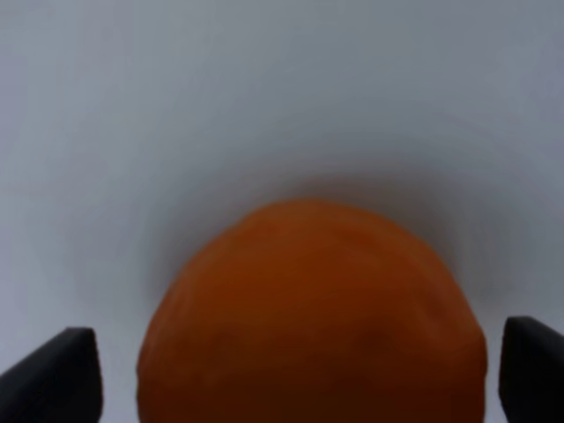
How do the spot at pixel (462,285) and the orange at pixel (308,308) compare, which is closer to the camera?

The orange at pixel (308,308)

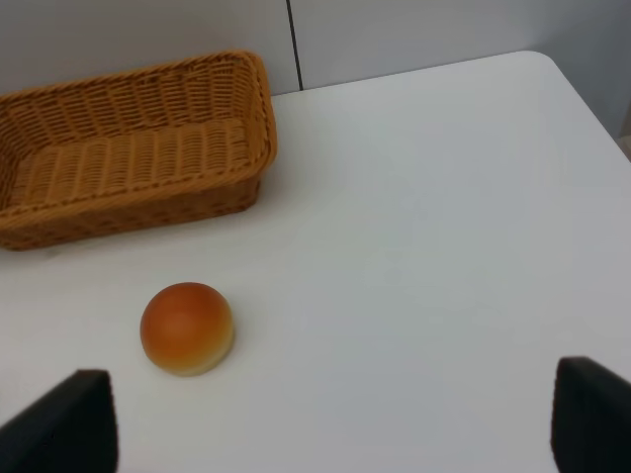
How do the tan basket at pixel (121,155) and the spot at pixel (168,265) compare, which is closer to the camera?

The spot at pixel (168,265)

